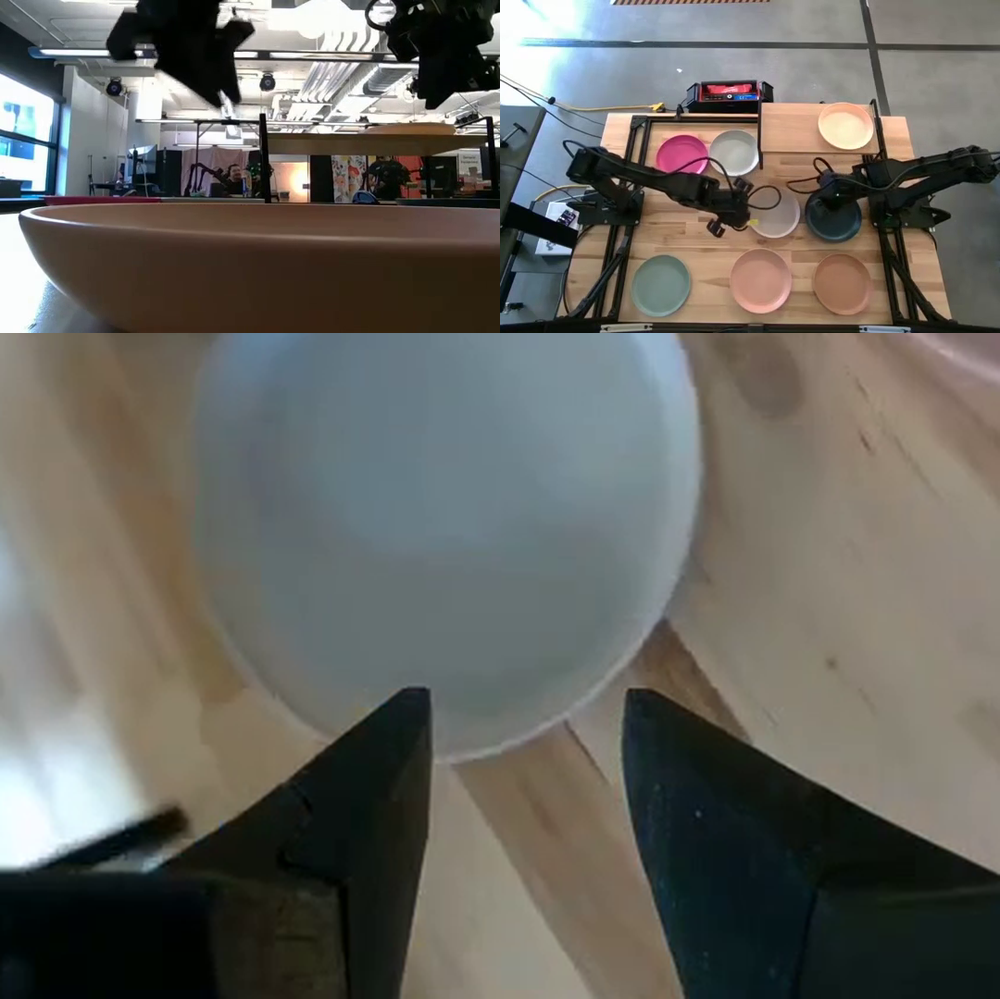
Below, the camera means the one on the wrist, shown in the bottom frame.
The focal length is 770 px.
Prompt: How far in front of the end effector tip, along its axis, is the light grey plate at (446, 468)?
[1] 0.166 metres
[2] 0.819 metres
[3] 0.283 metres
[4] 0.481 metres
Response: 1

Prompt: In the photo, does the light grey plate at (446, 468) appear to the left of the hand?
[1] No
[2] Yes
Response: 2

